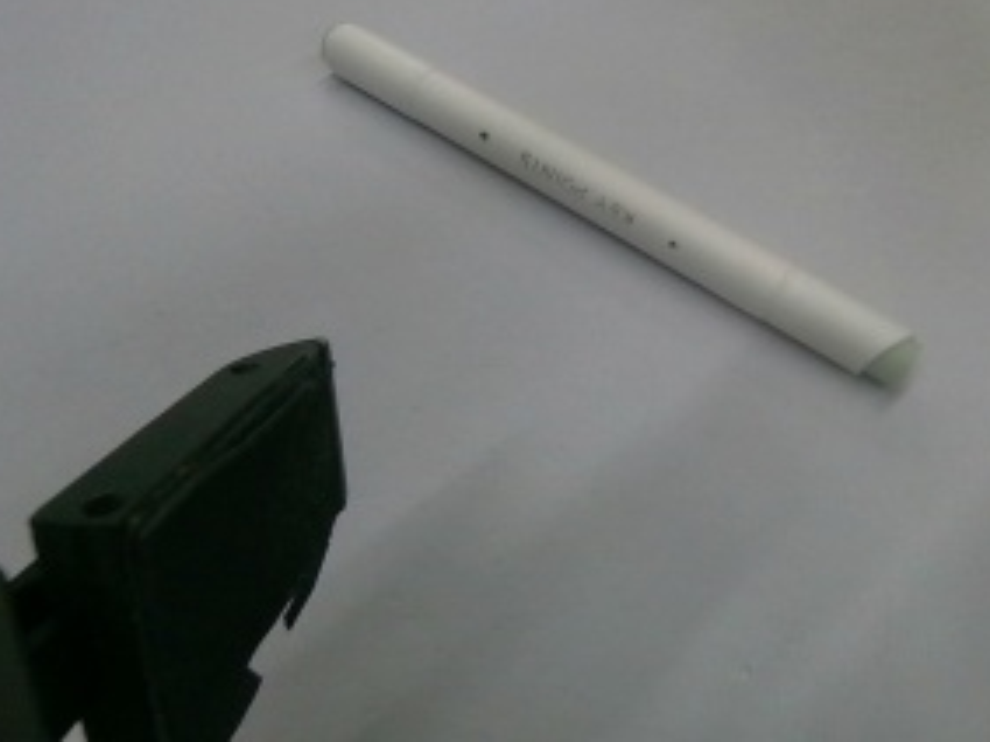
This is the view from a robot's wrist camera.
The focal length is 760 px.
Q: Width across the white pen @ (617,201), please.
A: 0.5 inches.
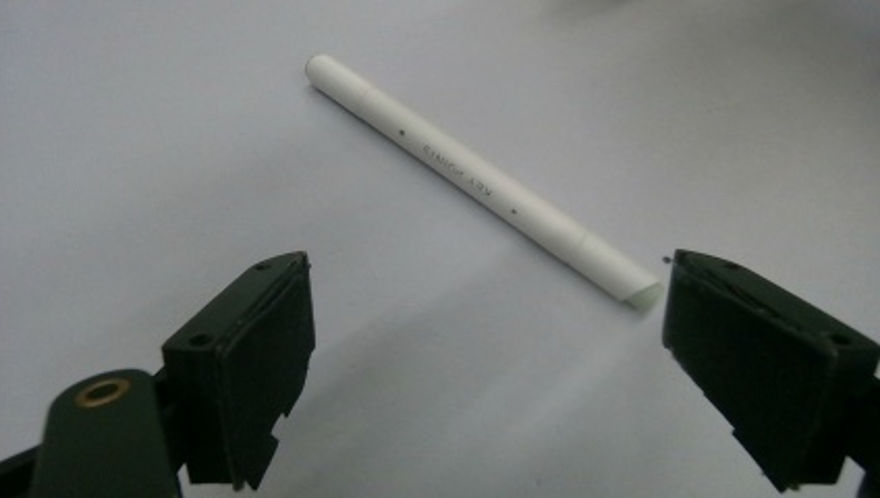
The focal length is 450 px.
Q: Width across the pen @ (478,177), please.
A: 0.5 inches.
